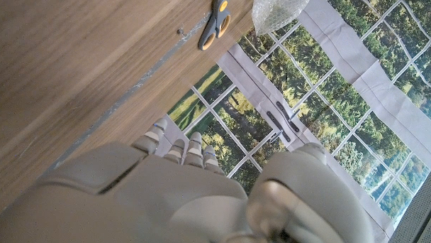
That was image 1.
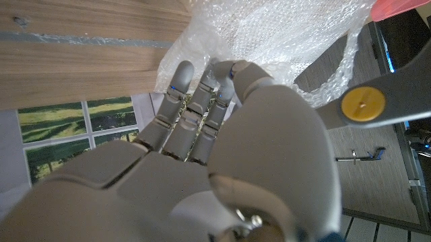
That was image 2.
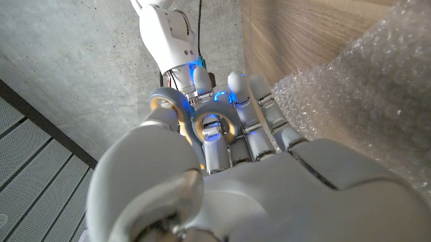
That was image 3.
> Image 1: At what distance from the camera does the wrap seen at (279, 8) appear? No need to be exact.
Approx. 38cm.
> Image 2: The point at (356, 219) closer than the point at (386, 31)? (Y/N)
N.
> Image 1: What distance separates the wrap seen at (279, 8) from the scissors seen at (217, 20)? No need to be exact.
Approx. 19cm.
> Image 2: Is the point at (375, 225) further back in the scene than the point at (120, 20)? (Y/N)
Y.
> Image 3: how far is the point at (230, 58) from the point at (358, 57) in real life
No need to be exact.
Approx. 81cm.
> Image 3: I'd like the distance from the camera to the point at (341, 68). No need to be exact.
Approx. 16cm.
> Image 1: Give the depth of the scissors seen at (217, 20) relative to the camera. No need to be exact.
Approx. 28cm.
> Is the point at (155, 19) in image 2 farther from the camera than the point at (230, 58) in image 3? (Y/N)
N.
